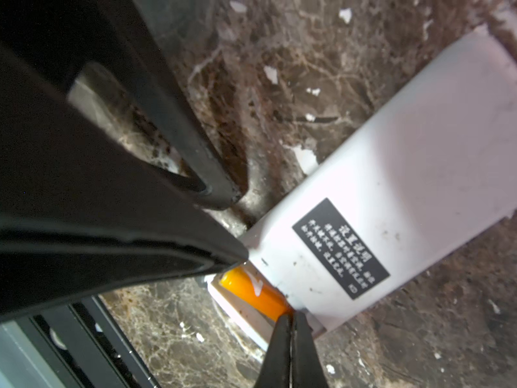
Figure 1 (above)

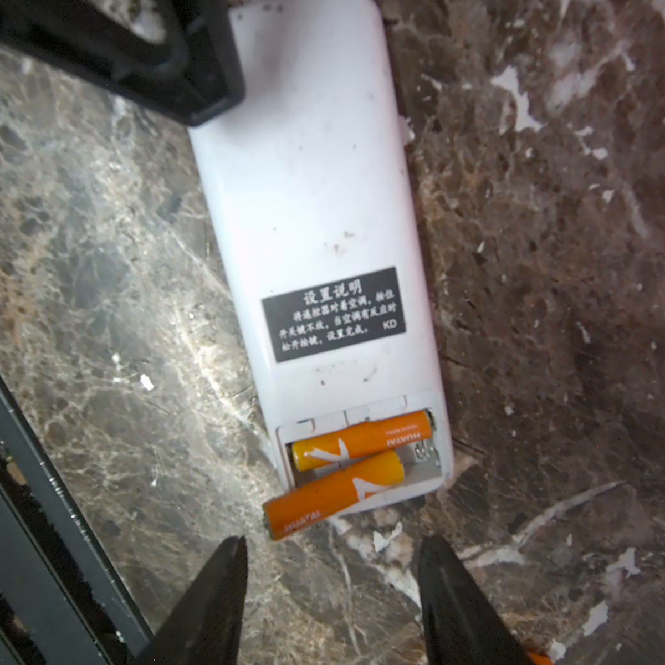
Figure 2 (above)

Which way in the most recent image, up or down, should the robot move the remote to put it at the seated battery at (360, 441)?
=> down
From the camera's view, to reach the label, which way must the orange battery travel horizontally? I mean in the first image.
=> right
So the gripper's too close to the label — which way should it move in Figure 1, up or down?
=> down
